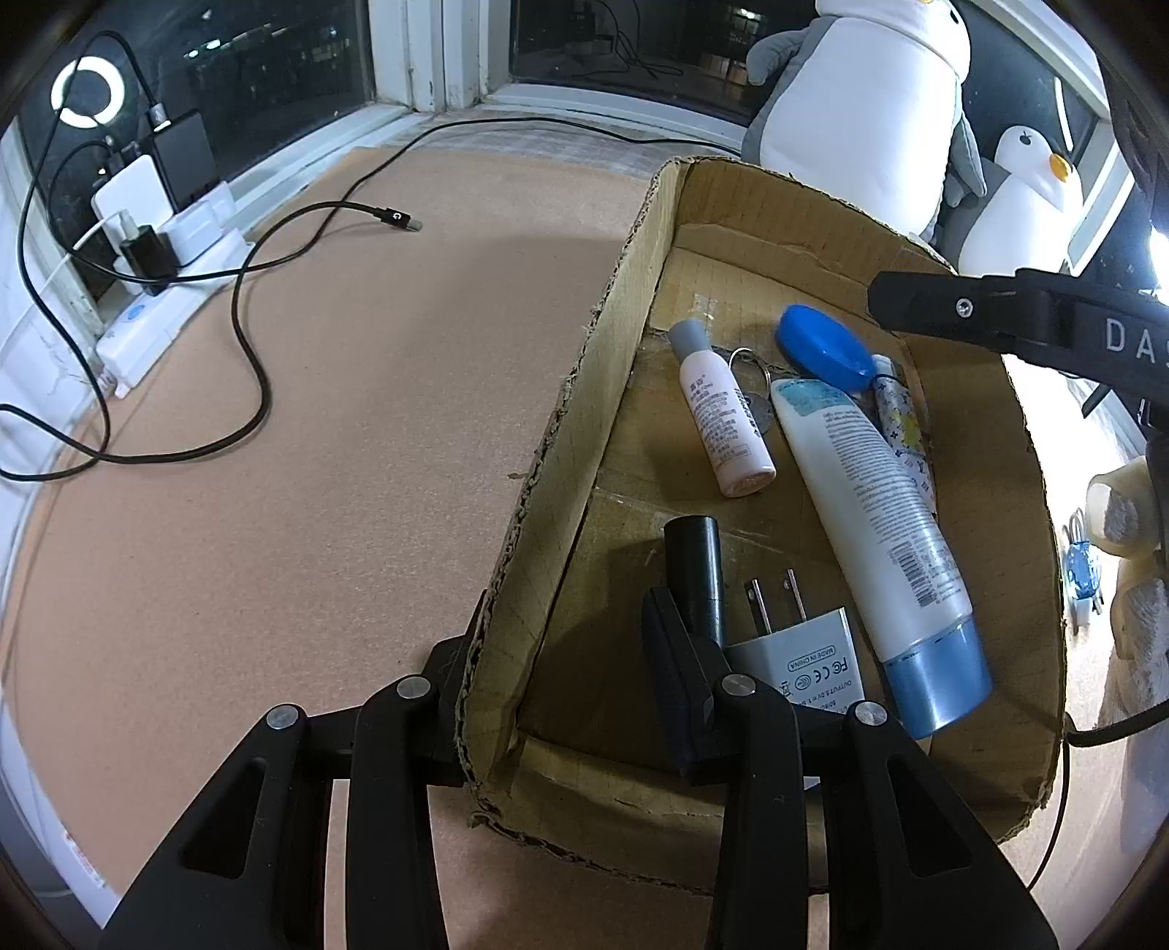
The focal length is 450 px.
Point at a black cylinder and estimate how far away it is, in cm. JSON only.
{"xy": [695, 563], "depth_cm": 11.9}
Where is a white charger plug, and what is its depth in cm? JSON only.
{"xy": [804, 658], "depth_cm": 10.0}
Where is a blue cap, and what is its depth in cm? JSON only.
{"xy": [825, 347], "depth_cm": 16.4}
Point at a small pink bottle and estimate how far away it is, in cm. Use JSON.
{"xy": [720, 417], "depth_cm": 14.3}
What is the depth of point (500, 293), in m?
0.195
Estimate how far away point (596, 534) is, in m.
0.138
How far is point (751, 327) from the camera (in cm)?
18.7
